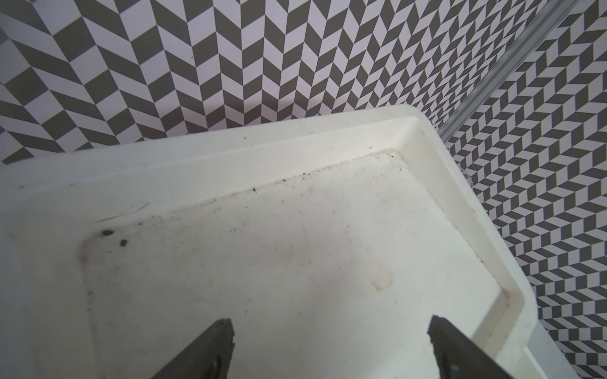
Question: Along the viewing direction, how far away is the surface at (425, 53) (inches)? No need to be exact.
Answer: 16in.

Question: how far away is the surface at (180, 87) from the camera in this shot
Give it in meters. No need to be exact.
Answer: 0.25m.

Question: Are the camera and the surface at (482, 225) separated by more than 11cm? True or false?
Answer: True.

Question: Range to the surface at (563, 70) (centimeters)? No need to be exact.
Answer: 44cm.

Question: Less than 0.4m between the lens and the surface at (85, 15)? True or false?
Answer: True.

